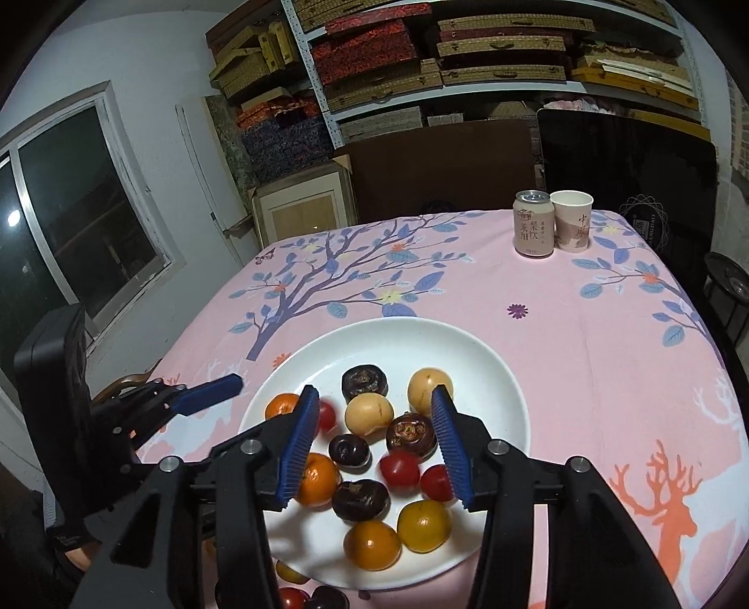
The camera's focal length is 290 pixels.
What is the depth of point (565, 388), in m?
0.224
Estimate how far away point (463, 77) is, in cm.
82.5
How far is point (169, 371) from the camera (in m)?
0.403
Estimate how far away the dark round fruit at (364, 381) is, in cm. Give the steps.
True size ≈ 4.3 cm
Opposite edges: (341, 386), (386, 378)
Apparent size = √((386 − 341)² + (386 − 378)²) = 46 px
Distance from the camera = focal length × true size / apparent size = 290 × 4.3 / 46 = 27.1 cm
